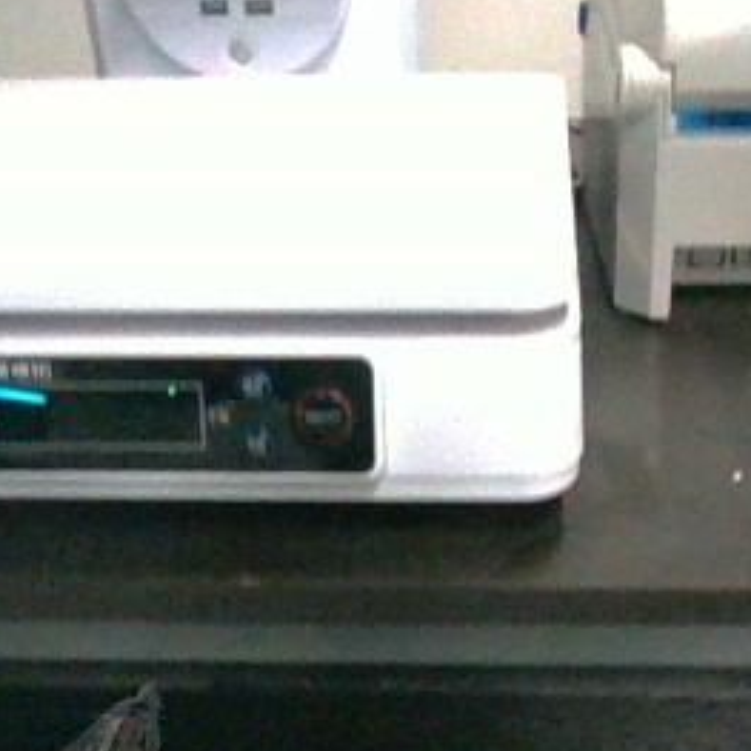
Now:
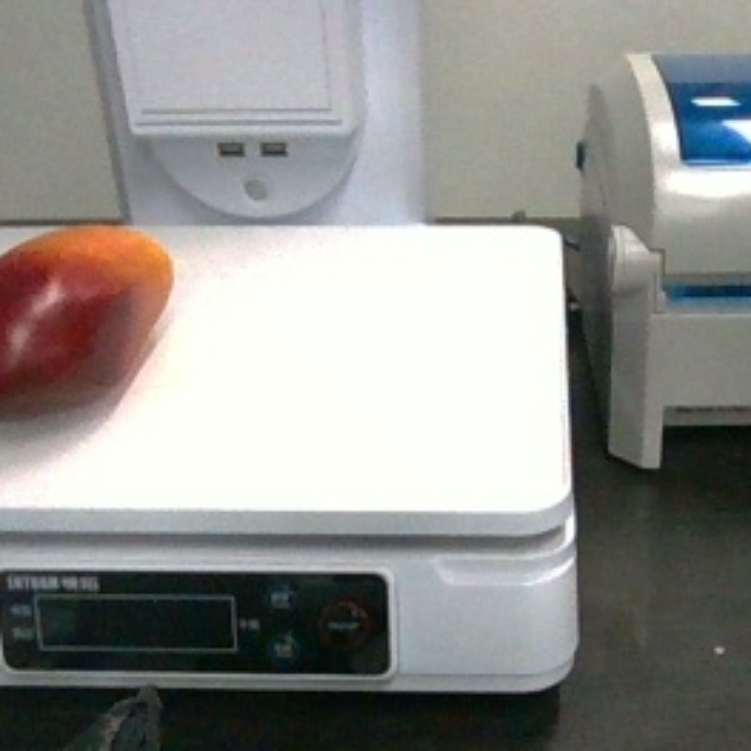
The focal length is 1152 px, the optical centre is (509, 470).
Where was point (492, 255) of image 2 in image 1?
[488, 89]
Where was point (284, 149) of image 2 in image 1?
[269, 7]
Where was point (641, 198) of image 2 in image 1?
[649, 18]
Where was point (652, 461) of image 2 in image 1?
[660, 308]
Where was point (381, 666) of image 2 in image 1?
[365, 462]
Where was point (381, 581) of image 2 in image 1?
[364, 366]
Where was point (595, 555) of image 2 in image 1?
[601, 393]
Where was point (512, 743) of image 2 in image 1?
[510, 556]
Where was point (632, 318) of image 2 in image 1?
[639, 153]
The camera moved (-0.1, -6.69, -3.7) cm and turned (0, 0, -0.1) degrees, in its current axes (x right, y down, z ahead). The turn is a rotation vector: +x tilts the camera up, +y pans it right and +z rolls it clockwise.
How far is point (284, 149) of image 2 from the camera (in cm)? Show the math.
Same point in image 1: (269, 7)
Lens distortion: small
Corrected for the turn = (269, 7) rotated by (0, 0, 0.1) degrees = (270, 7)
Parallax in y = 7 - 149 = -142 px
Pixels from centre = 7 - 470 = -463 px
Depth = (focal length · move down - pixels from centre · move ahead) / parallax = (1152 · (-6.69) - (-463) · (-3.7)) / (-142) = (-7706.88 - 1713.1) / (-142) = -9419.98 / (-142) = 66.3 cm
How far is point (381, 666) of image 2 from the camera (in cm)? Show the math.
Same point in image 1: (365, 462)
Lens distortion: small
Corrected for the turn = (365, 462) rotated by (0, 0, 0.1) degrees = (365, 462)
Parallax in y = 462 - 666 = -204 px
Pixels from centre = 462 - 470 = -8 px
Depth = (focal length · move down - pixels from centre · move ahead) / parallax = (1152 · (-6.69) - (-8) · (-3.7)) / (-204) = (-7706.88 - 29.6) / (-204) = -7736.48 / (-204) = 37.9 cm
